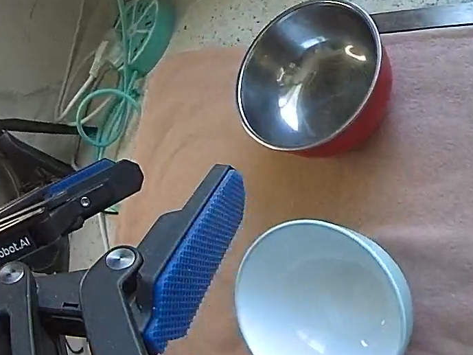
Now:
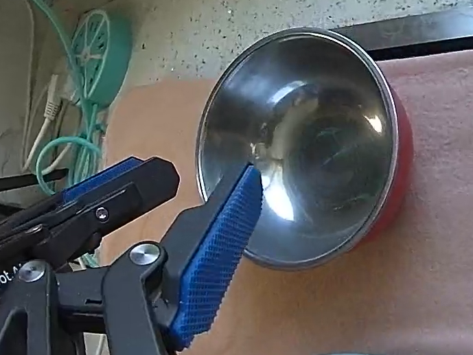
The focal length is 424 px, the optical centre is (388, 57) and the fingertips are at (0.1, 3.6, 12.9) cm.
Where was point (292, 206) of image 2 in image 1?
[298, 125]
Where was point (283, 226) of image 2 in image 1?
[290, 133]
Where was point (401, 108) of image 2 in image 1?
[386, 57]
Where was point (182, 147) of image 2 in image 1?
[215, 96]
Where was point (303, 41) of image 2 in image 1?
[326, 6]
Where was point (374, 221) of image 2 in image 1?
[353, 121]
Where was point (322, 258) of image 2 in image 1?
[313, 147]
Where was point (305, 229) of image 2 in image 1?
[306, 136]
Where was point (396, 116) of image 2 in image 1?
[381, 57]
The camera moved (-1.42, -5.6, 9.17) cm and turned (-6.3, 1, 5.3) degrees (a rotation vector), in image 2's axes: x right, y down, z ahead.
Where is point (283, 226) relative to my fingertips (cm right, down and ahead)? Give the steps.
Match in image 1: (290, 133)
Lens distortion: large, but it mostly cancels out here
Corrected for the turn = (290, 133) rotated by (6.3, -1, -5.3) degrees = (289, 95)
Parallax in y = 95 - 226 = -131 px
Pixels from centre = 95 - 57 = 38 px
Depth = (focal length · move down - pixels from centre · move ahead) / parallax = (424 · (-5.6) - 38 · 9.17) / (-131) = (-2374.4 - 348.46) / (-131) = -2722.86 / (-131) = 20.8 cm
Right of the camera ≈ -5.6 cm
Down from the camera ≈ 9.0 cm
From the fingertips = (right, down, depth) - fingertips = (-5.6, 9.0, 20.8) - (0.1, 3.6, 12.9) = (-5.7, 5.4, 7.9) cm
Between the fingers? no
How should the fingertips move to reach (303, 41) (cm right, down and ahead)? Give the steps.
Match in image 1: (326, 6)
Lens distortion: small
Corrected for the turn = (326, 6) rotated by (6.3, -1, -5.3) degrees = (310, -36)
Parallax in y = -36 - 41 = -77 px
Pixels from centre = -36 - 57 = -93 px
Depth = (focal length · move down - pixels from centre · move ahead) / parallax = (424 · (-5.6) - (-93) · 9.17) / (-77) = (-2374.4 - (-852.81)) / (-77) = -1521.59 / (-77) = 19.8 cm
Right of the camera = (x - centre x) · depth / focal length = (303 - 388) · 19.8 / 424 = -4.0 cm
Down from the camera = (y - centre y) · depth / focal length = (41 - 57) · 19.8 / 424 = -0.7 cm
From the fingertips = (right, down, depth) - fingertips = (-4.0, -0.7, 19.8) - (0.1, 3.6, 12.9) = (-4.1, -4.3, 6.9) cm
Between the fingers? no
